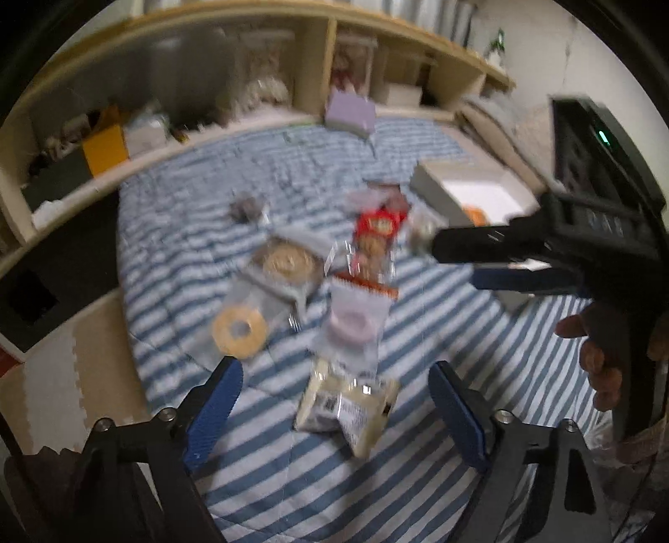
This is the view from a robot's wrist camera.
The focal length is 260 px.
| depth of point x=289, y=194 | 36 cm |
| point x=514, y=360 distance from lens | 28 cm |
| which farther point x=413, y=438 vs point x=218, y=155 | Point x=218, y=155 |
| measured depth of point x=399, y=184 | 43 cm |
